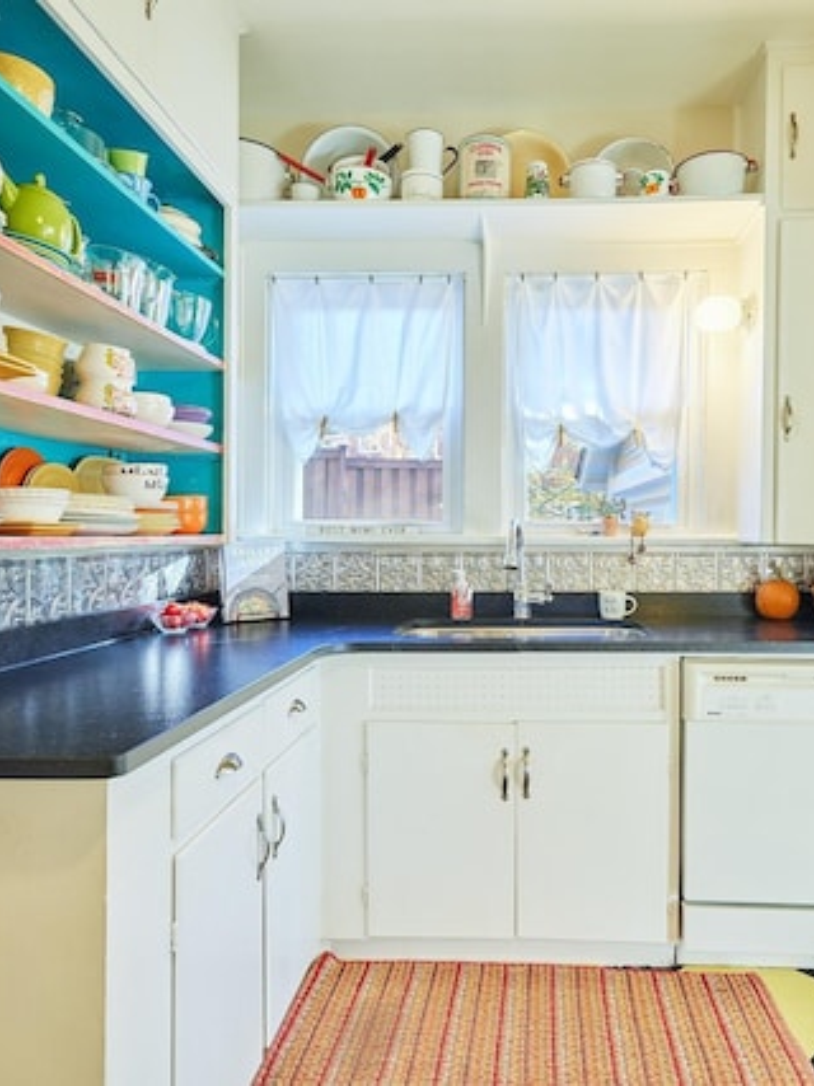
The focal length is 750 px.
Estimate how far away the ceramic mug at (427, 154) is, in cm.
235.2
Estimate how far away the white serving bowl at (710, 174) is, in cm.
227.7
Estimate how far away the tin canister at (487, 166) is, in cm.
234.2
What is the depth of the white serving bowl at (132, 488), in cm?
177.1
